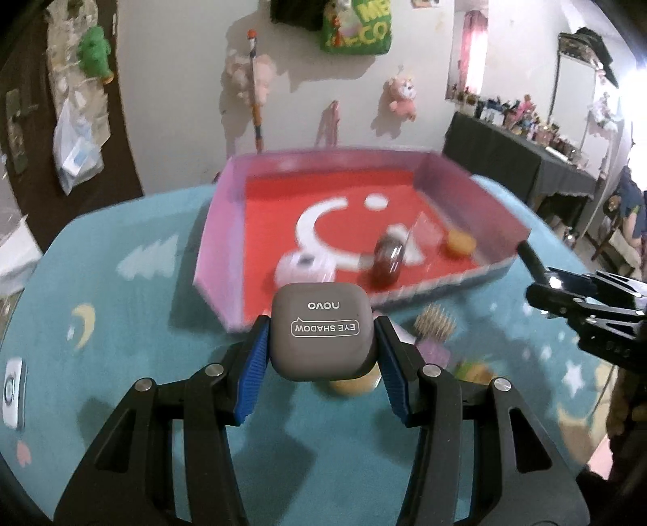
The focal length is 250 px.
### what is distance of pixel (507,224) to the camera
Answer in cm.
about 23.4 centimetres

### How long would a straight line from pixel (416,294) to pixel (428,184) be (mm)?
about 268 millimetres

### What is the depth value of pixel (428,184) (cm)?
about 38.0 centimetres

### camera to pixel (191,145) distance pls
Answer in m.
about 1.037 metres

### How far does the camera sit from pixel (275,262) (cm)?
about 25.0 centimetres

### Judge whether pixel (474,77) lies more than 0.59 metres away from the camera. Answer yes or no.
yes

